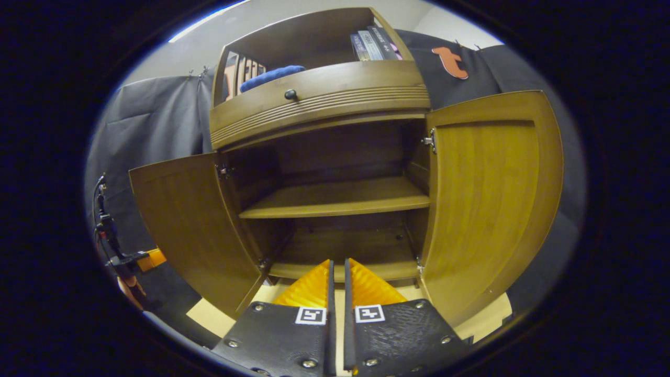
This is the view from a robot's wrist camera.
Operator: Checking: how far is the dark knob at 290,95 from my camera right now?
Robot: 270 mm
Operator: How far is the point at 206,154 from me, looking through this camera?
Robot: 319 mm
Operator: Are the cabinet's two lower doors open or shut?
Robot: Both of the lower doors are open.
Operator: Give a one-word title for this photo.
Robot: Cabinet
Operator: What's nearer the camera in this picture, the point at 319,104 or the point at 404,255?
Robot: the point at 319,104
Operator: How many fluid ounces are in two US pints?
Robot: There are 32 US fluid ounces in two US pints.
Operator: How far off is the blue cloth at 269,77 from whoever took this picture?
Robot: 295 mm
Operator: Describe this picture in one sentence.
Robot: A gripper with orange fingers faces a wooden cabinet with an empty lower compartment, with a blue item and some books or cases in the section above.
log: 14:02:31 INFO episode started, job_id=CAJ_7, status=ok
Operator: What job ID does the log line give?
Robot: CAJ_7
